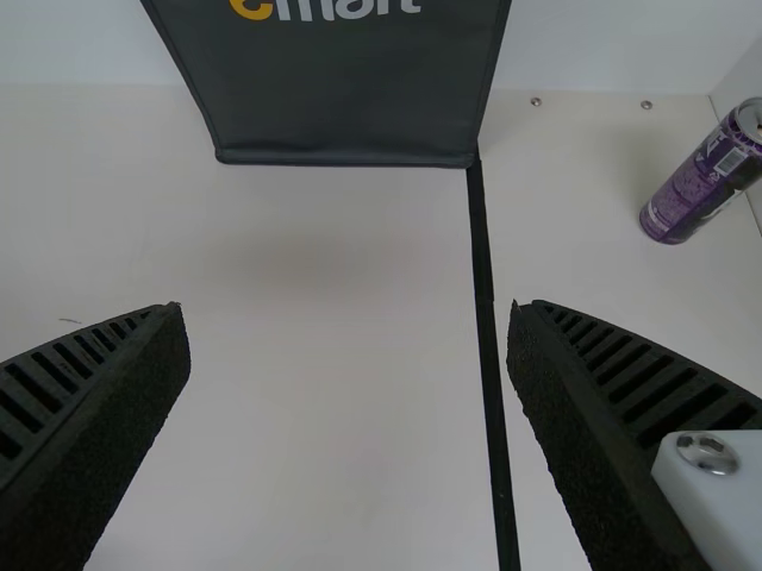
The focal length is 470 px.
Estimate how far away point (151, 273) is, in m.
0.482
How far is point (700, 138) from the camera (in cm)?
56.8
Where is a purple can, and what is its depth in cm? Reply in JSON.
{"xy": [703, 179], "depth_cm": 41.8}
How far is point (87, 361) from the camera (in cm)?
8.7
